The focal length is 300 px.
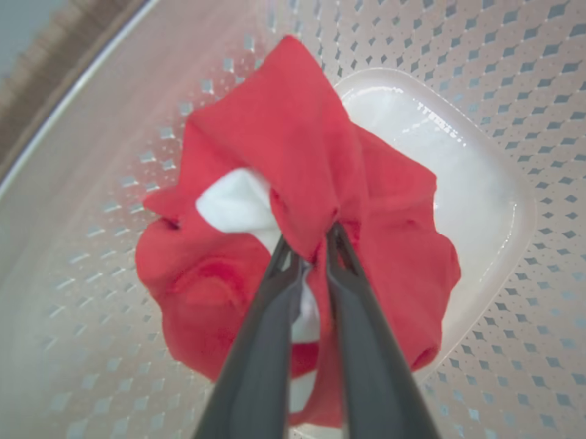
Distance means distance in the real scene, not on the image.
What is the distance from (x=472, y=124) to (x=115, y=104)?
0.199 meters

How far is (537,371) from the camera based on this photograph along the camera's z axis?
0.444ft

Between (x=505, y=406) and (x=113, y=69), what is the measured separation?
0.736ft

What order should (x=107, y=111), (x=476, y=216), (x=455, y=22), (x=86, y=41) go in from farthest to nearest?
(x=476, y=216), (x=455, y=22), (x=107, y=111), (x=86, y=41)

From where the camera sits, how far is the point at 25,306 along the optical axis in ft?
0.428

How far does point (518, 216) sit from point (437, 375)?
0.402 feet

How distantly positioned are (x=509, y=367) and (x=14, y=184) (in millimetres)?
234

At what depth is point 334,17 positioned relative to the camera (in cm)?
15.5

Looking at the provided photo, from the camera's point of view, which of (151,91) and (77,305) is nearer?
(151,91)

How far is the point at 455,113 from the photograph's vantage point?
0.187 m

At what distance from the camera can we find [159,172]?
6.15 inches

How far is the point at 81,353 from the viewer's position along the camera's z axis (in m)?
0.153

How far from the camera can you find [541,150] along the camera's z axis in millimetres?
159

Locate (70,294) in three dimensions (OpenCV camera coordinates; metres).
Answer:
(-0.106, 0.036, 0.151)

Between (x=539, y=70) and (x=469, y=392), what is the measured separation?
178 millimetres

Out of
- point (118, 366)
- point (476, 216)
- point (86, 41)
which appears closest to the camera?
point (86, 41)

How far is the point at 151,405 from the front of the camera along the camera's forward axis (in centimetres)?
16.6

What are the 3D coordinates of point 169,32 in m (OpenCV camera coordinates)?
(-0.042, -0.065, 0.103)

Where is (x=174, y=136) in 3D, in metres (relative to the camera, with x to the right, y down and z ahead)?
(-0.055, -0.039, 0.145)

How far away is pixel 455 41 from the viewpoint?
0.148 m

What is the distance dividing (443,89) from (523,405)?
0.599ft

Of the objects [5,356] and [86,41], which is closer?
[86,41]
